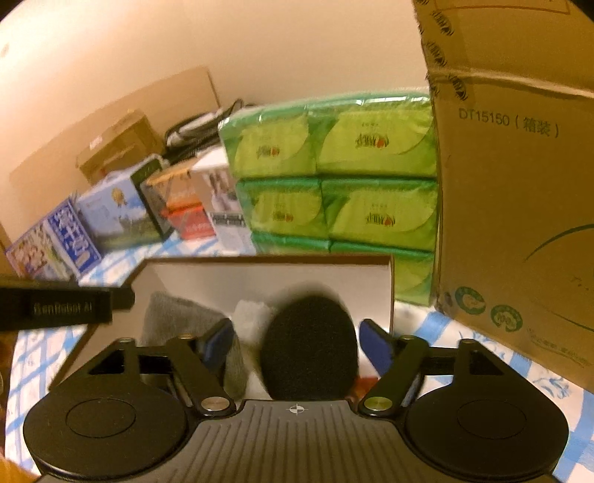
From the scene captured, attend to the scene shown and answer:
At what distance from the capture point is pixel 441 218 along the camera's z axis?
9.71 inches

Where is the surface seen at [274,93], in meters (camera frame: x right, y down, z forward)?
(-0.098, -0.741, 1.108)

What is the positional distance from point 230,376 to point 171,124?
1585 millimetres

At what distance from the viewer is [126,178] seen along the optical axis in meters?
0.57

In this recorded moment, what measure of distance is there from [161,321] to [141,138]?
4.109 feet

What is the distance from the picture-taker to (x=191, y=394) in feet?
0.20

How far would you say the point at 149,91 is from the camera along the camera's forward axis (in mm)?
1224

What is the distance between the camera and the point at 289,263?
294 mm

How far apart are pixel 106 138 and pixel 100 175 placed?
0.611ft

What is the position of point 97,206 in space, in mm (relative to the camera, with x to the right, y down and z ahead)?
(-564, -145, 634)

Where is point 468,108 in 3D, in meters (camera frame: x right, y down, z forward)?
(0.128, -0.111, 0.156)

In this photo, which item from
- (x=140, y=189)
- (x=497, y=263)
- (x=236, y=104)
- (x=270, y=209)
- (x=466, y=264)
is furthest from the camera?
(x=236, y=104)

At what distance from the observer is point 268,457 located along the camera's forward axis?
4.2 cm

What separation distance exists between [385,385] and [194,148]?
48.62 inches

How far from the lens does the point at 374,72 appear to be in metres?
0.72

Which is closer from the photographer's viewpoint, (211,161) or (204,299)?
(204,299)

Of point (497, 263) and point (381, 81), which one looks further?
point (381, 81)

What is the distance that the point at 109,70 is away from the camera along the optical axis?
1.03 meters

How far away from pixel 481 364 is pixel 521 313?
21.2 centimetres

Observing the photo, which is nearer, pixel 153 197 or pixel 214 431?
pixel 214 431

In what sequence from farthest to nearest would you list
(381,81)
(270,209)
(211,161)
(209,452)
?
(381,81)
(211,161)
(270,209)
(209,452)

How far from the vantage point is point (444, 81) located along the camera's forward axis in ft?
0.52

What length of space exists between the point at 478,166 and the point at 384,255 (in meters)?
0.12
